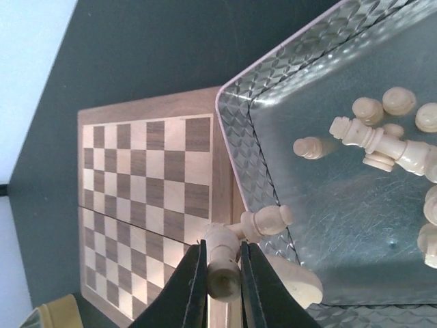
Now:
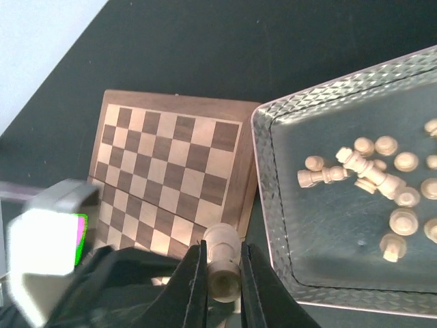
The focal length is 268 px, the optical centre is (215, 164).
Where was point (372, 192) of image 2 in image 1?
[390, 170]
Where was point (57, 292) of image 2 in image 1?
out of view
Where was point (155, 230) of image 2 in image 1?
[147, 257]
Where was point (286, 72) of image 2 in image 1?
[255, 41]
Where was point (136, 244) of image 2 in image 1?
[132, 275]
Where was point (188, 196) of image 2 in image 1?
[173, 212]
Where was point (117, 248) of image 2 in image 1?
[117, 281]
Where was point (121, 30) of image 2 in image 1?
[86, 45]
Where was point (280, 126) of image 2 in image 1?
[262, 108]
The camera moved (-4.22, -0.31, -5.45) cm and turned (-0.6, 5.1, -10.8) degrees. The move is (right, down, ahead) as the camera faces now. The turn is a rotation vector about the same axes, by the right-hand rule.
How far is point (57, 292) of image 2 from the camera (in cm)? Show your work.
Match in image 1: out of view, so can't triangulate
Estimated depth ≈ 15.6 cm
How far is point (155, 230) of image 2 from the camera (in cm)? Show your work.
Match in image 1: (147, 257)
Lens distortion: small
Corrected for the turn = (147, 257) rotated by (0.6, -5.1, 10.8) degrees = (105, 240)
Parallax in x = 105 - 155 = -50 px
Pixels from centre = 105 - 215 = -110 px
Depth = (focal length · move right - pixels from centre · move ahead) / parallax = (268 · (-4.22) - (-110) · (-5.45)) / (-50) = (-1130.96 - 599.5) / (-50) = -1730.46 / (-50) = 34.6 cm
